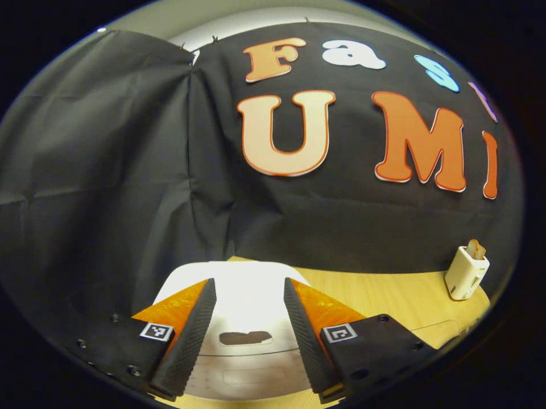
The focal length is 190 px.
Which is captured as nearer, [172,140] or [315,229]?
[315,229]

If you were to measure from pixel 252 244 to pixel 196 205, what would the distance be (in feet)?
0.907

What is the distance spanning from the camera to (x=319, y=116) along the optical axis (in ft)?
1.330

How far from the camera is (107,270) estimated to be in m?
0.342

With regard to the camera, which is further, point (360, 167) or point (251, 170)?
point (251, 170)

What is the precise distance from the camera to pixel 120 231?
0.407 meters

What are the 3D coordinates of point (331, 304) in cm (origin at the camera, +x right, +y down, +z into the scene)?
(4.2, 7.5, 10.1)

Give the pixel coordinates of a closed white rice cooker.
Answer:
[239, 301]

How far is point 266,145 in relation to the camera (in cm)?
49.5

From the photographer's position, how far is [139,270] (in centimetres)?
44.8

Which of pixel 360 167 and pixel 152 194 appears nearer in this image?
pixel 360 167

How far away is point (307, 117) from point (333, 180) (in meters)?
0.196

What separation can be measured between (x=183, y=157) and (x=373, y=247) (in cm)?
72.8

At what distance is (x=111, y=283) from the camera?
347 mm

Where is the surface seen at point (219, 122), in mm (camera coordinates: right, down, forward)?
(-200, -366, 619)

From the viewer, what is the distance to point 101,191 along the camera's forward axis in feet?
1.135

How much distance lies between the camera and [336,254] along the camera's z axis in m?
0.458

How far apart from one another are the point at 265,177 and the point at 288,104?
0.256m
